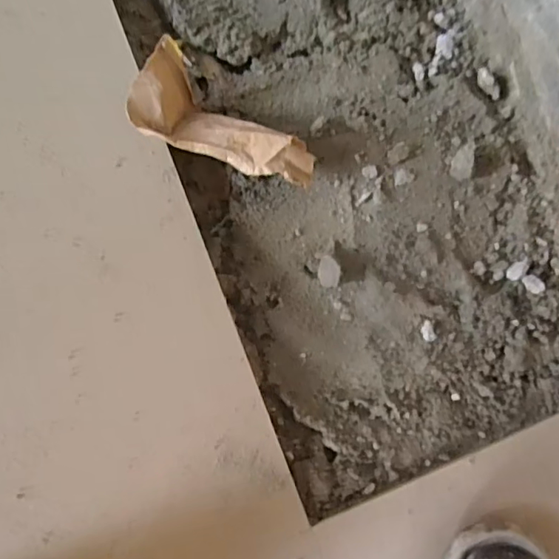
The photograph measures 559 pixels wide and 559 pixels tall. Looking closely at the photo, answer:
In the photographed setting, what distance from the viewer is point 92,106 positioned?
47.8 centimetres

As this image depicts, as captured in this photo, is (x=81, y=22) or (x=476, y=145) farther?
(x=476, y=145)

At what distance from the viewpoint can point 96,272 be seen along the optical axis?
46.3 centimetres

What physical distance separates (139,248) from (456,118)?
34.5 centimetres

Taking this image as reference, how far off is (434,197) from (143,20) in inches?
13.76

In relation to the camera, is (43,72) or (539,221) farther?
(539,221)

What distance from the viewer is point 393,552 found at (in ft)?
1.554

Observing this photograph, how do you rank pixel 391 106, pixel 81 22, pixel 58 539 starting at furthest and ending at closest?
pixel 391 106 > pixel 81 22 > pixel 58 539

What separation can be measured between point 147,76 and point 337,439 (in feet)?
1.198

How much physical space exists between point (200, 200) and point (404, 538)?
14.42 inches

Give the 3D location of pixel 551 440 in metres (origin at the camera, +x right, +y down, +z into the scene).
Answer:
(0.259, 0.153, 0.502)

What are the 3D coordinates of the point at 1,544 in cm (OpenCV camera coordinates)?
(-22.7, 21.7, 43.2)

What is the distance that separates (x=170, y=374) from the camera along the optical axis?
0.466 m

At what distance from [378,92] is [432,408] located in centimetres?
31.8

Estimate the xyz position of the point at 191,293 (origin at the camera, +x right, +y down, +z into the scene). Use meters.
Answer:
(-0.079, 0.013, 0.473)

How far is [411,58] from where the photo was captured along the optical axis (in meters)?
0.552

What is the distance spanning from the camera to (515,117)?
557mm

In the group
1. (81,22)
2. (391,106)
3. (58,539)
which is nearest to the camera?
(58,539)

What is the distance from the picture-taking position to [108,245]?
47.0cm

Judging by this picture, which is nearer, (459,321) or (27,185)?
(27,185)

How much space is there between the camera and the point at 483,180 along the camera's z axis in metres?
0.545

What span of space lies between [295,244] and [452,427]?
23.2cm

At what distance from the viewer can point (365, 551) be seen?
472mm
